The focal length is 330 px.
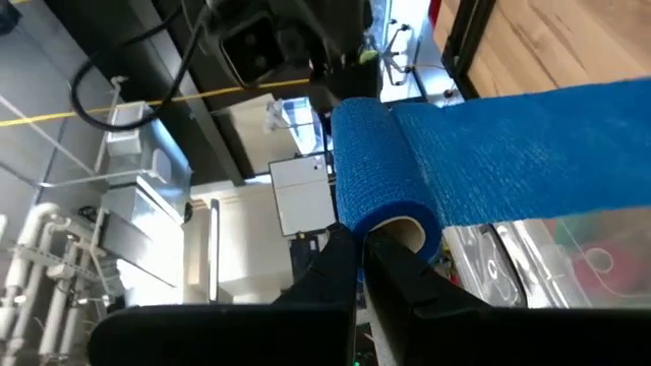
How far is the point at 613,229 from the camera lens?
13.09 inches

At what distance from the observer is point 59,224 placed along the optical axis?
2.275m

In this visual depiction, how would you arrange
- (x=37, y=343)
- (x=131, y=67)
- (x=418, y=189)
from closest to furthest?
(x=418, y=189)
(x=37, y=343)
(x=131, y=67)

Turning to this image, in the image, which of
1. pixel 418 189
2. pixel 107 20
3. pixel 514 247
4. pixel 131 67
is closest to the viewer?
pixel 418 189

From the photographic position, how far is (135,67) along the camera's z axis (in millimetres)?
3369

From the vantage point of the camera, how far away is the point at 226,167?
15.933 ft

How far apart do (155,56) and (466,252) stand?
3716 millimetres

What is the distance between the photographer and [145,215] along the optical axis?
3.212 m

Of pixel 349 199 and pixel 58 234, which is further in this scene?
pixel 58 234

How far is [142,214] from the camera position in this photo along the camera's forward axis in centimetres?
315.3

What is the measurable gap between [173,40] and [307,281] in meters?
3.771

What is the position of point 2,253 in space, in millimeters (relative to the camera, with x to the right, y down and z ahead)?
(-2015, 415, 2015)

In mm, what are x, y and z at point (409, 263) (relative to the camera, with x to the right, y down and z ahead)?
(19, 18, 77)

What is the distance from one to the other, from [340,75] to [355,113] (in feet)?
0.348

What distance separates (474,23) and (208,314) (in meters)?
0.696

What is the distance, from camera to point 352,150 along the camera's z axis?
13.3cm

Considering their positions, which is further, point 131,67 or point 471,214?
point 131,67

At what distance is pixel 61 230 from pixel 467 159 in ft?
9.631

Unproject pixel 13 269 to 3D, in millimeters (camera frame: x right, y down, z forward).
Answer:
(-1929, 511, 1997)

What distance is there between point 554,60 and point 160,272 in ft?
12.184

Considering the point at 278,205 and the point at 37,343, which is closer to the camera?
the point at 37,343

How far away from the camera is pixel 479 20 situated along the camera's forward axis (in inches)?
22.83

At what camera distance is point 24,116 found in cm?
245.5
